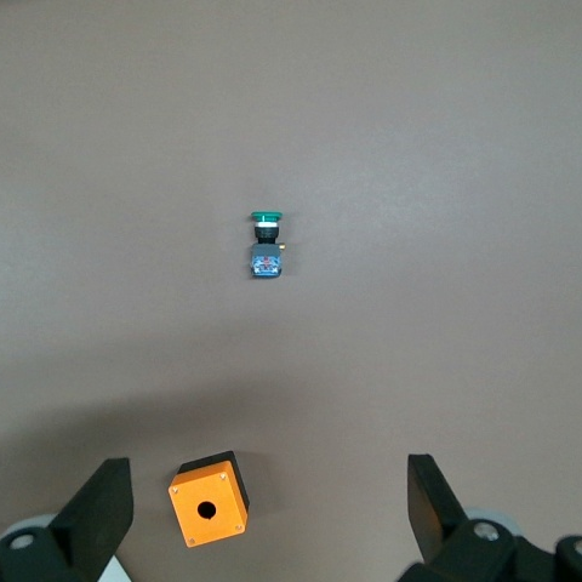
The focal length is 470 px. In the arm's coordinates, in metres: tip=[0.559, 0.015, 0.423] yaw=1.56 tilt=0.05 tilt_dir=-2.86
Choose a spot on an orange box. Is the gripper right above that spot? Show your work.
Orange box: at (207, 494)
Spot straight below the gripper: (294, 318)
Gap right in the picture ≈ -0.103 m
Gap up in the picture ≈ -0.199 m
Picture right, in the arm's axes = (cos(yaw), sin(yaw)) = (cos(1.56), sin(1.56)) = (0.011, 1.000)
Picture up, in the arm's axes = (-sin(yaw), cos(yaw)) = (-1.000, 0.011)
Move = gap right × picture right + gap up × picture up = -0.103 × (0.011, 1.000) + (-0.199) × (-1.000, 0.011) = (0.198, -0.105) m
New position = tip + move = (0.559, 0.015) + (0.198, -0.105) = (0.757, -0.090) m
Distance to move = √(0.198² + (-0.105)²) = 0.224 m
Lined up (within 0.02 m)? 0.224 ≥ 0.02, so no
